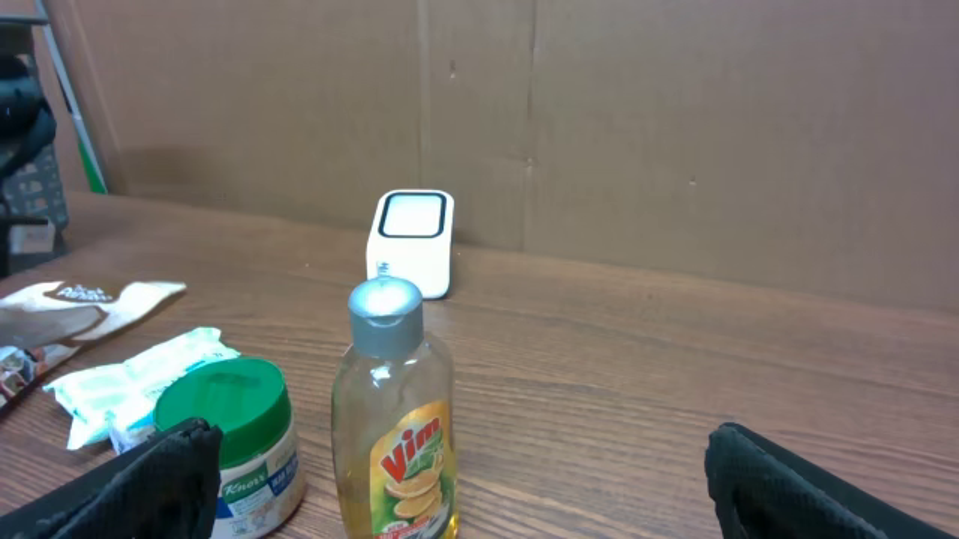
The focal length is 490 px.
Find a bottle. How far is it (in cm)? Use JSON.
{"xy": [394, 442], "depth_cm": 21.1}
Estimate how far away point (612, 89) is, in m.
0.541
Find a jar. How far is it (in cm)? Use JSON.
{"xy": [231, 394], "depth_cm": 26.2}
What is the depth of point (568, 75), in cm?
55.0
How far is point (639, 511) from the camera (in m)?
0.293
